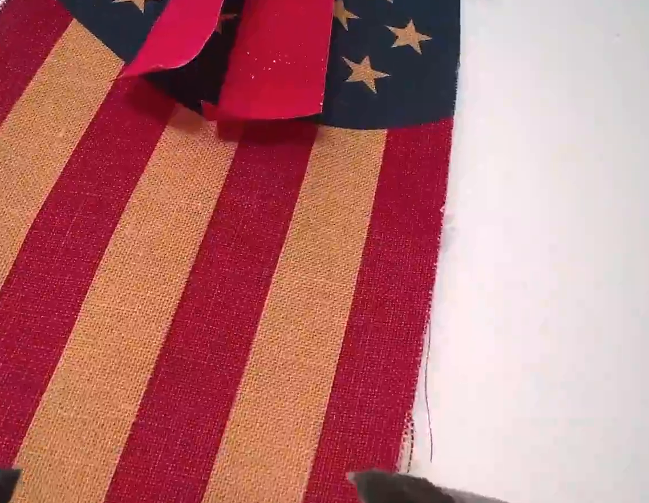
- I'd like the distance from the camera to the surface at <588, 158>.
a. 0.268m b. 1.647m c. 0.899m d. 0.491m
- d. 0.491m
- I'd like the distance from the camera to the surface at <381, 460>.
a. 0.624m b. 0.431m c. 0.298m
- c. 0.298m
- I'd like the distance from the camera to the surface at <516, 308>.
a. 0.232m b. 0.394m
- b. 0.394m
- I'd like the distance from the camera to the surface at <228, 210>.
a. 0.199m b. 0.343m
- b. 0.343m
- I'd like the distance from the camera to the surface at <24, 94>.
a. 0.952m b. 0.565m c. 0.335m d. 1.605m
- c. 0.335m
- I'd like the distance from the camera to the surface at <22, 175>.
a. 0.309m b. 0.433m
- a. 0.309m
